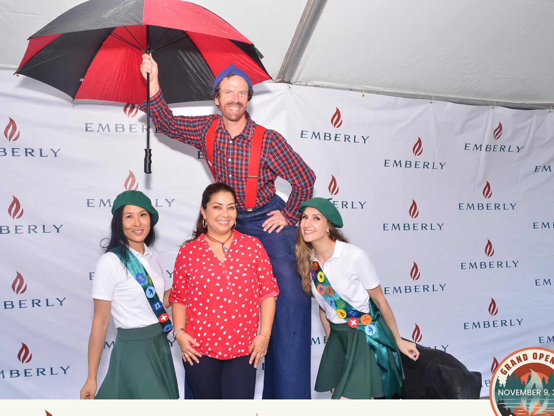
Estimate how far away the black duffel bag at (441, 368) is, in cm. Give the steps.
Opposite edges: (403, 373), (480, 373)
True size ~ 37.2 cm
Size in pixels = 480 - 403 = 77 px
Focal length ~ 450 px
Depth = focal length * true size / size in pixels = 450 * 37.2 / 77 = 217.4 cm
